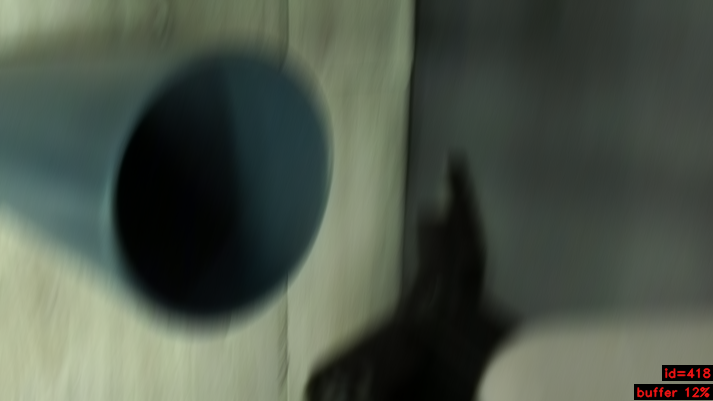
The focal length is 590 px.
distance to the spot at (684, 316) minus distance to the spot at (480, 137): -8.9 cm.
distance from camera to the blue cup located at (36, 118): 18.7 cm.
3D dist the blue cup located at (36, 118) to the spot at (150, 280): 6.0 cm.
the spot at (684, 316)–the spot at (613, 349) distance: 46.9 cm.
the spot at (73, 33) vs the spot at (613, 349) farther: The spot at (73, 33).
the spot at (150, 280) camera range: 19.8 cm.
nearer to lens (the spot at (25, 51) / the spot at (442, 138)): The spot at (25, 51).
